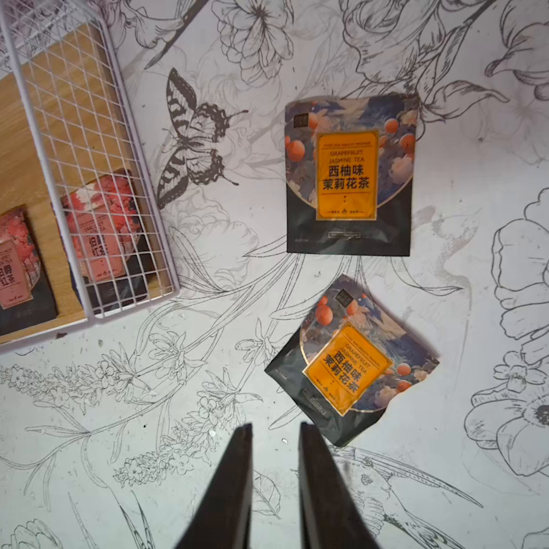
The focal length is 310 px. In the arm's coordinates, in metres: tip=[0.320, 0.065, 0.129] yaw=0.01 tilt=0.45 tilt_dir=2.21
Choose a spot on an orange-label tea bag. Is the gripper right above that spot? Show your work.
Orange-label tea bag: pixel (351, 363)
Going straight down, the gripper lands at: (325, 331)
Offset right in the image: about 0.017 m
Offset up in the image: about -0.018 m
Image right, in the arm's axes = (cos(yaw), sin(yaw)) = (cos(0.01), sin(0.01)) = (1.000, 0.010)
Image up, in the arm's axes = (-sin(yaw), cos(yaw)) = (-0.010, 1.000)
Move = offset right * image right + offset up * image up = 0.017 * (1.000, 0.010) + (-0.018) * (-0.010, 1.000) = (0.017, -0.018) m
Target = tip + move = (0.320, 0.065) + (0.017, -0.018) = (0.337, 0.047) m
Length of the move = sqrt(0.017^2 + (-0.018)^2) = 0.025 m
Lined up (within 0.02 m)? 0.025 >= 0.02, so no
